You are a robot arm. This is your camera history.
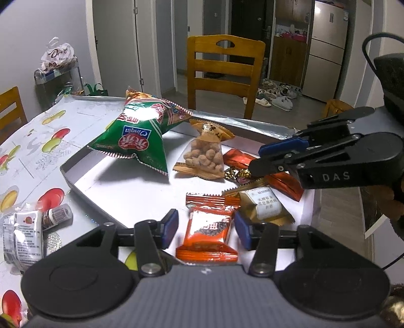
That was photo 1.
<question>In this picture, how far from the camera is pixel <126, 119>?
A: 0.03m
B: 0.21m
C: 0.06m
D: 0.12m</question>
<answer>B: 0.21m</answer>
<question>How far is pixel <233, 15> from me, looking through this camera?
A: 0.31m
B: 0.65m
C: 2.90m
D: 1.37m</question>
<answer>C: 2.90m</answer>
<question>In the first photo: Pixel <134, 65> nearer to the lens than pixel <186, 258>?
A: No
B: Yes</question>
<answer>A: No</answer>
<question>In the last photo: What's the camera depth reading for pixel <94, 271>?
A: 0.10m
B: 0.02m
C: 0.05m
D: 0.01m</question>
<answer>C: 0.05m</answer>
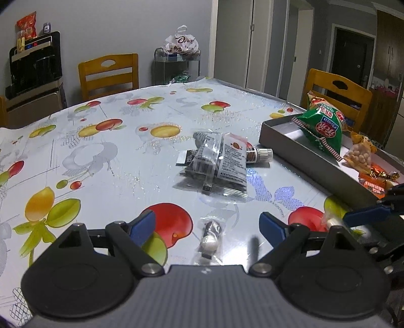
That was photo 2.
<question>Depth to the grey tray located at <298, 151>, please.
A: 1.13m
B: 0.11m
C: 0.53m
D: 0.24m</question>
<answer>D: 0.24m</answer>
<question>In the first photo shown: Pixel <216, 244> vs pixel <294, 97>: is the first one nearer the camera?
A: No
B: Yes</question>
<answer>B: Yes</answer>
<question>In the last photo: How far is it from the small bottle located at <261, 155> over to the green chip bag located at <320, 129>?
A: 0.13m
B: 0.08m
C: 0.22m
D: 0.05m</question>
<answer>A: 0.13m</answer>
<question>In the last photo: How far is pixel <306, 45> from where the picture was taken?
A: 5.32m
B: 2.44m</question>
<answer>B: 2.44m</answer>
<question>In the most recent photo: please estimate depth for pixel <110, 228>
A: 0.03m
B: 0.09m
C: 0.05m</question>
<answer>B: 0.09m</answer>
